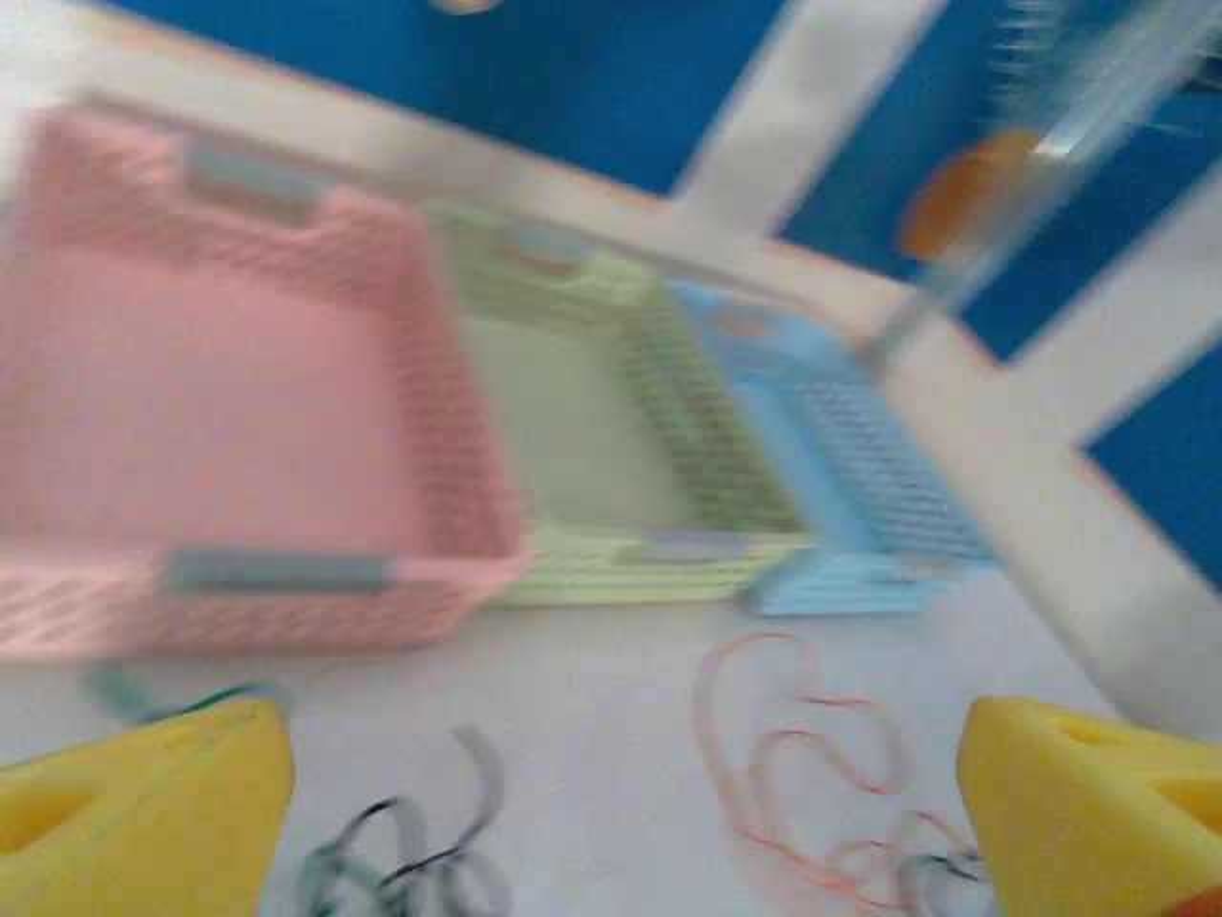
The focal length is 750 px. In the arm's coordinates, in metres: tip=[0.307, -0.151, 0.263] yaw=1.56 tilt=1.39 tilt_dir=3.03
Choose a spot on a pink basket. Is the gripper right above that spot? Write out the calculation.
Pink basket: pixel (252, 457)
Spot straight below the gripper: below the picture
Error right in the picture ≈ -0.094 m
Error up in the picture ≈ 0.259 m
Picture right, in the arm's axes = (cos(yaw), sin(yaw)) = (cos(1.56), sin(1.56)) = (0.011, 1.000)
Picture up, in the arm's axes = (-sin(yaw), cos(yaw)) = (-1.000, 0.011)
Move = error right × picture right + error up × picture up = -0.094 × (0.011, 1.000) + 0.259 × (-1.000, 0.011) = (-0.260, -0.091) m
Goal = tip + move = (0.307, -0.151) + (-0.260, -0.091) = (0.047, -0.242) m
Length of the move = √((-0.260)² + (-0.091)²) = 0.275 m
Lined up (within 0.02 m)? 0.275 ≥ 0.02, so no
